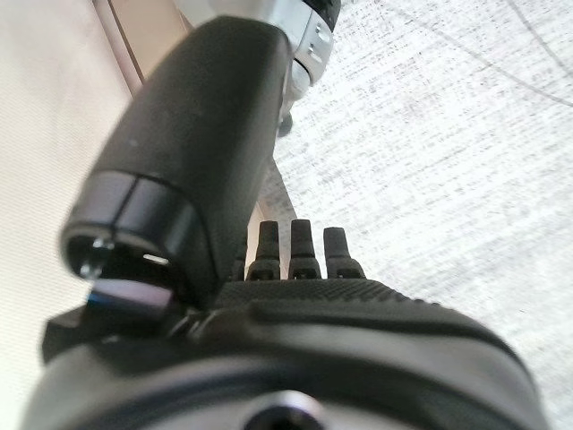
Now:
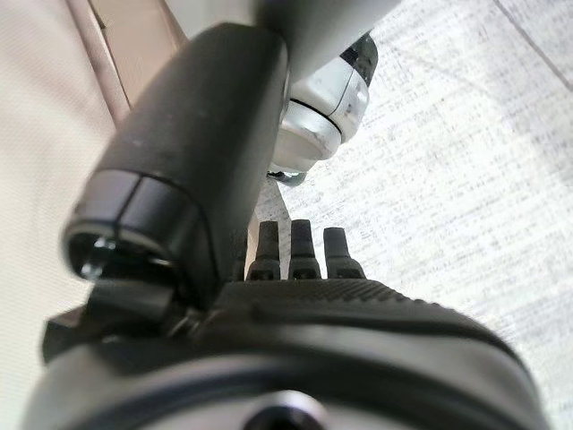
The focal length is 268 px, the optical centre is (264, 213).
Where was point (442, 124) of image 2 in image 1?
[419, 77]
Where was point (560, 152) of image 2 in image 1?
[521, 107]
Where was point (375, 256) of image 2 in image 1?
[354, 203]
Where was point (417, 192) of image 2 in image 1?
[394, 142]
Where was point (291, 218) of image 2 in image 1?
[277, 169]
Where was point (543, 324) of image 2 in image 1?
[497, 260]
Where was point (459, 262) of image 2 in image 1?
[428, 206]
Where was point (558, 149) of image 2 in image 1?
[519, 103]
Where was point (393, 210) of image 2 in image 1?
[372, 160]
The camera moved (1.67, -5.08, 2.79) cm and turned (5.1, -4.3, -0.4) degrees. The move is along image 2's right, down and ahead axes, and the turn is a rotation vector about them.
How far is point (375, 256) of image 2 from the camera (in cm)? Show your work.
In image 1: (354, 203)
Lens distortion: small
With the camera's turn undone = (354, 203) rotated by (-5.1, 4.3, 0.4) degrees = (377, 228)
Parallax in y = 228 - 256 = -28 px
Pixels from centre = 228 - 213 = 15 px
Depth = (focal length * move down - pixels from centre * move ahead) / parallax = (268 * (-5.08) - 15 * 2.79) / (-28) = (-1361.44 - 41.85) / (-28) = -1403.29 / (-28) = 50.1 cm
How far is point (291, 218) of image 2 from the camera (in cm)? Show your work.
In image 1: (277, 169)
Lens distortion: small
With the camera's turn undone = (277, 169) rotated by (-5.1, 4.3, 0.4) degrees = (297, 193)
Parallax in y = 193 - 218 = -25 px
Pixels from centre = 193 - 213 = -20 px
Depth = (focal length * move down - pixels from centre * move ahead) / parallax = (268 * (-5.08) - (-20) * 2.79) / (-25) = (-1361.44 - (-55.8)) / (-25) = -1305.64 / (-25) = 52.2 cm
